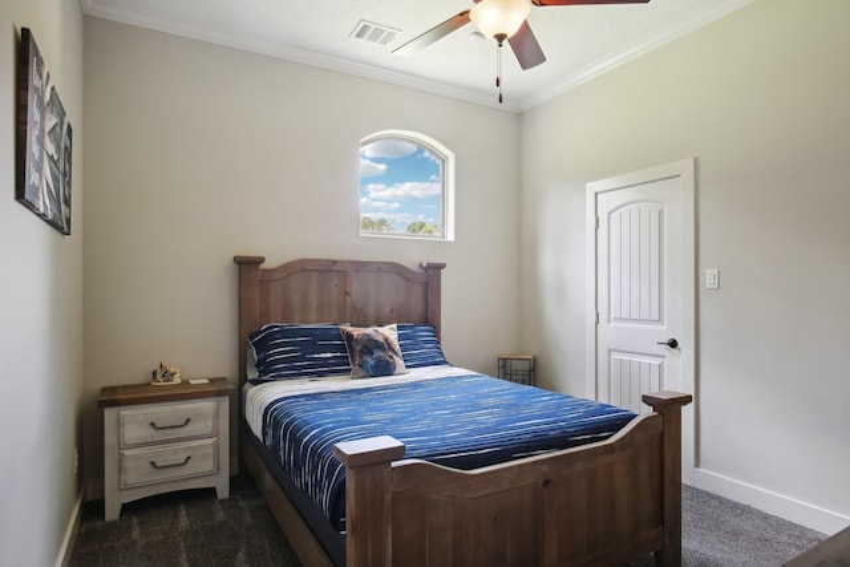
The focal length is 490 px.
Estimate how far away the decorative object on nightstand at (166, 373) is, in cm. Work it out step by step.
Edges: (151, 375), (181, 375)
Physical span ≈ 18.0 cm
Span in the image = 181 - 151 = 30 px
Depth = focal length × physical span / span in the image = 490 × 18.0 / 30 = 294.0 cm
